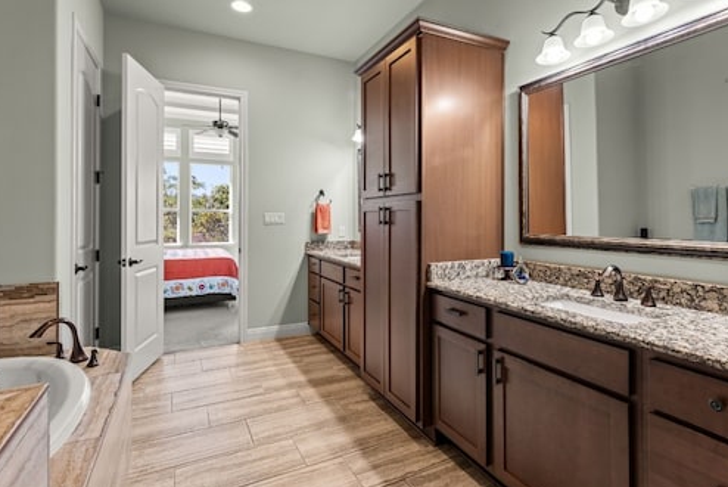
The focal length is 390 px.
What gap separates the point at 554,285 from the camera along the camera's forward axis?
6.60 ft

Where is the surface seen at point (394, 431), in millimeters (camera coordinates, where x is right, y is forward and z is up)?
(174, 2257, -1054)

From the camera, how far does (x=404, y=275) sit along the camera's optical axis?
2194 millimetres

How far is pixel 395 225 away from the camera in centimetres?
226

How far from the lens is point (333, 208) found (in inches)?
163

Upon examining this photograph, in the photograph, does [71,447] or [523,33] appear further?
[523,33]

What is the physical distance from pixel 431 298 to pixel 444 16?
2.10 m

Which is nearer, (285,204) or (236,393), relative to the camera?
(236,393)

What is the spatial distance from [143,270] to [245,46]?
7.42ft

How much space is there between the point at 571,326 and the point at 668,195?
753 millimetres

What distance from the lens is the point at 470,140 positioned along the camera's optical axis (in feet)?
7.16

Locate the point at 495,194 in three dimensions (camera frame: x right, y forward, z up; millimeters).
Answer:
(789, 2287, 300)

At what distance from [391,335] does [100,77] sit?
10.1 feet

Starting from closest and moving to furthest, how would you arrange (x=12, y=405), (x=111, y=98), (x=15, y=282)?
1. (x=12, y=405)
2. (x=15, y=282)
3. (x=111, y=98)

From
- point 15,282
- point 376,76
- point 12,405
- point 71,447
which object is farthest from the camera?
point 376,76

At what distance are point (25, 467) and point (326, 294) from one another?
2986mm

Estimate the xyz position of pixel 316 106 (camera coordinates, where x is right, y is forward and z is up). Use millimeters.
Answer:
(-496, 3969, 1432)

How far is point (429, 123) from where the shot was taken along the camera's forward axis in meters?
2.05

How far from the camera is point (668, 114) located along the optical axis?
1.55m

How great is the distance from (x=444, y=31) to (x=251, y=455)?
2.45 meters

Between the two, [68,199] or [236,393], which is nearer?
[68,199]

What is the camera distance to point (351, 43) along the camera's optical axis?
146 inches

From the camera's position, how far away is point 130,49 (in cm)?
324
